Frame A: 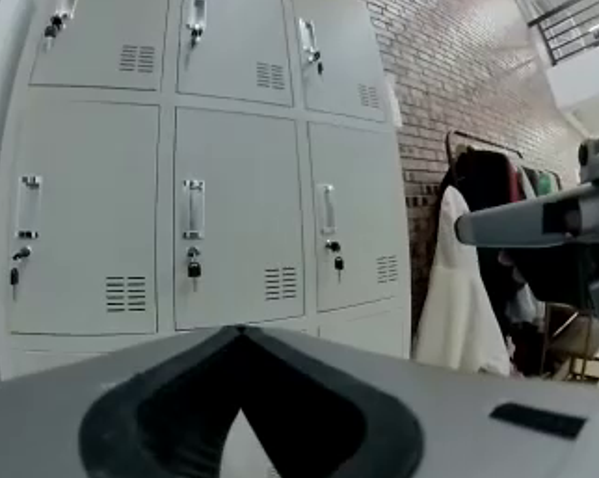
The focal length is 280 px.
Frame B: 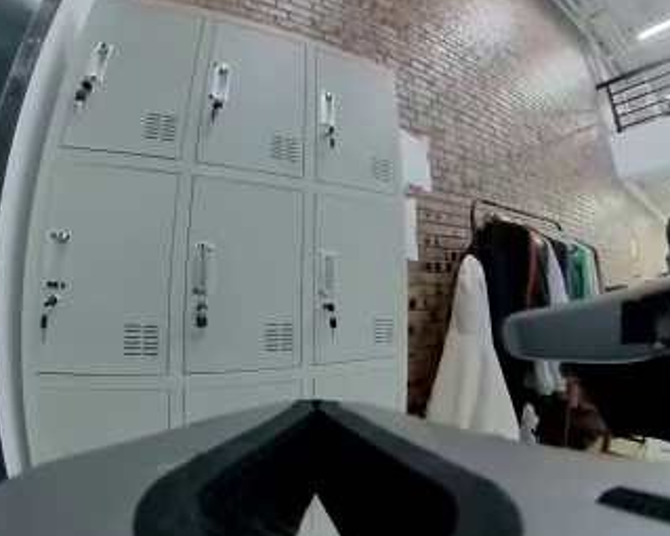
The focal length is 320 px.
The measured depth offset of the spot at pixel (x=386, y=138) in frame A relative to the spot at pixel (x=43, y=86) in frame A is 15.9 inches.
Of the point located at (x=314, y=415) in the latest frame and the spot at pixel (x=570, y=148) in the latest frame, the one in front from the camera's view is the point located at (x=314, y=415) in the latest frame.
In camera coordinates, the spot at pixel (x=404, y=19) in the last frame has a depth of 66.5 inches.
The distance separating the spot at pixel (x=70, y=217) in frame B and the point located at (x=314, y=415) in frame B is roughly 25.3 inches.
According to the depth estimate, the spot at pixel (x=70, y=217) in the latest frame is 19.0 inches from the camera.
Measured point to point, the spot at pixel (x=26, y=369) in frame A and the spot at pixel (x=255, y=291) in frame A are 17.0 inches apart.
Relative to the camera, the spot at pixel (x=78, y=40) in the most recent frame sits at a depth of 18.8 inches.
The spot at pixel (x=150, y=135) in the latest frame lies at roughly 22.4 inches from the camera.
